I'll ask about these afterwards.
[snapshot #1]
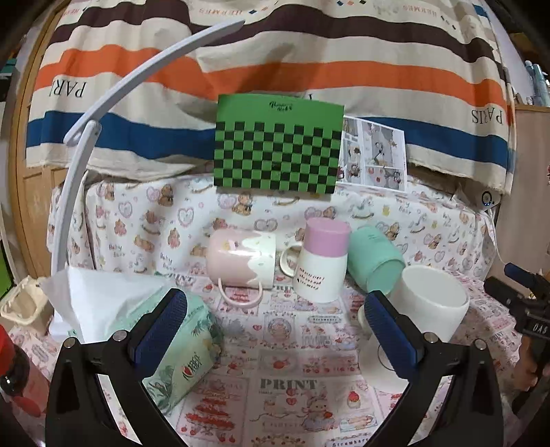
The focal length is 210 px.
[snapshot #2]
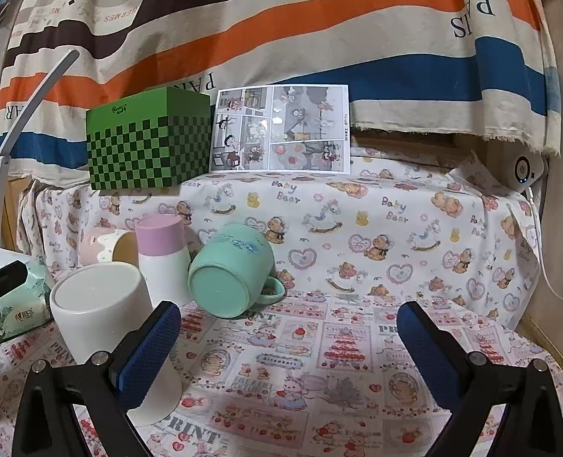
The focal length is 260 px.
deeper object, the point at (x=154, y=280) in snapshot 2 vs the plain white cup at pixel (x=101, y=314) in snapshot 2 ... point at (x=154, y=280) in snapshot 2
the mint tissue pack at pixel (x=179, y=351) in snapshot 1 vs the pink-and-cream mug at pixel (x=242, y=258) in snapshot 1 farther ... pink-and-cream mug
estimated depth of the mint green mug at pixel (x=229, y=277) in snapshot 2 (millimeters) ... 259
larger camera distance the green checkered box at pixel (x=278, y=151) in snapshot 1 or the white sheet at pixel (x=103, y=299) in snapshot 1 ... green checkered box
